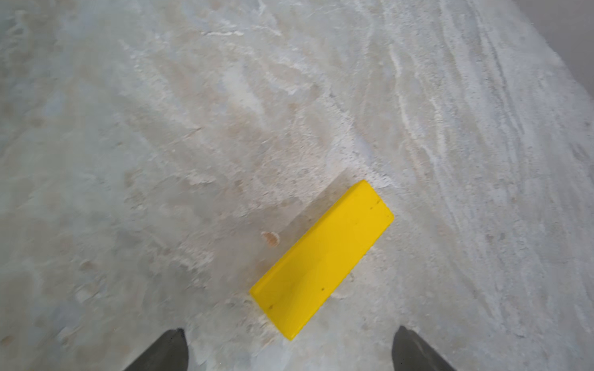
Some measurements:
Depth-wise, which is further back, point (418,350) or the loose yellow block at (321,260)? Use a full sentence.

Of point (418,350) and the loose yellow block at (321,260), the more remote from the camera is the loose yellow block at (321,260).

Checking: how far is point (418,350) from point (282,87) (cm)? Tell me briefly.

The estimated distance from point (282,87) to point (418,350) is 14.8 cm.

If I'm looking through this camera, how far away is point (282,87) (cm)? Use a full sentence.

From where the picture was taken, point (282,87) is about 17.3 cm away.

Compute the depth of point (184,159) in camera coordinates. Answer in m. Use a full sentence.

Relative to the camera, point (184,159) sits at a depth of 0.146 m.

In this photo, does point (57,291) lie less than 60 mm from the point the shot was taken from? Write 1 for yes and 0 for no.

0

